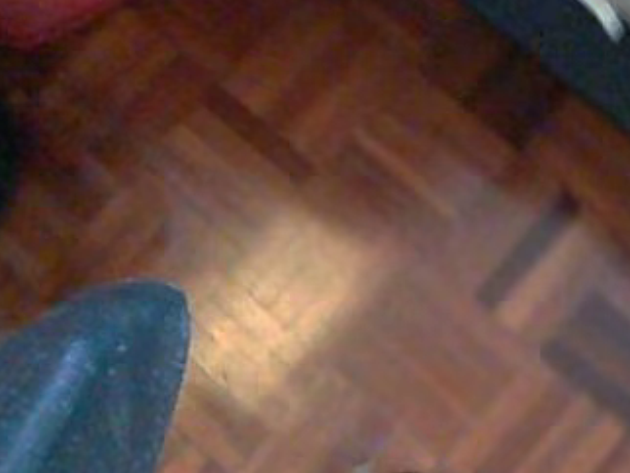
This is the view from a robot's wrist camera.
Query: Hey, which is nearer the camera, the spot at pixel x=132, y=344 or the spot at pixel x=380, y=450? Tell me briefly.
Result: The spot at pixel x=132, y=344.
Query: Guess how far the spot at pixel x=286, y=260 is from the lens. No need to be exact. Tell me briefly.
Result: Roughly 71 cm from the viewpoint.
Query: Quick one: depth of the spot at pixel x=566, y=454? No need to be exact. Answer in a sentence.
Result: The spot at pixel x=566, y=454 sits about 63 cm away.
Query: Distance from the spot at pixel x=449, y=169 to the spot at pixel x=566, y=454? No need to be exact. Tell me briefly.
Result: Estimated: 26 cm.
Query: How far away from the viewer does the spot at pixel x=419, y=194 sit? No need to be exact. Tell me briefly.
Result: 70 cm or so.
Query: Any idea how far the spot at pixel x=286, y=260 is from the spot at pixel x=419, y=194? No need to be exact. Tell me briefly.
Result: 13 cm
